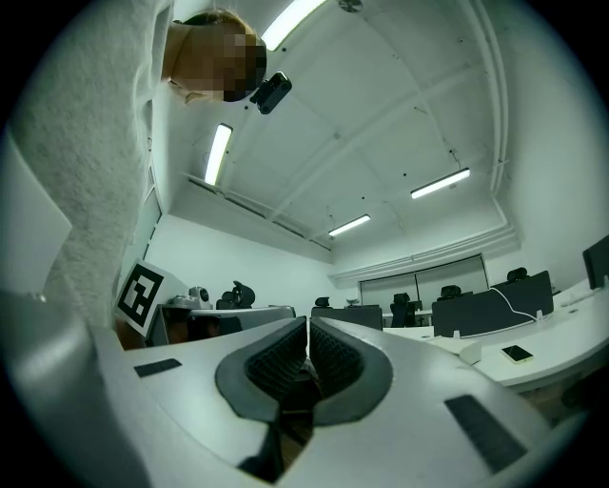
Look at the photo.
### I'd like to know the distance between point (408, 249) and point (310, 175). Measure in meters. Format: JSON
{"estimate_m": 3.10}

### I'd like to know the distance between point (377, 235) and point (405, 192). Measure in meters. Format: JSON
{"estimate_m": 1.77}

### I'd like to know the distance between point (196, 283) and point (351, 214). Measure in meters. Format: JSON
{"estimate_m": 4.05}

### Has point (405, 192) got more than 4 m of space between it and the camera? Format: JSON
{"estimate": false}

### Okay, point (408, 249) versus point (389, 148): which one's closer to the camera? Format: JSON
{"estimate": "point (389, 148)"}

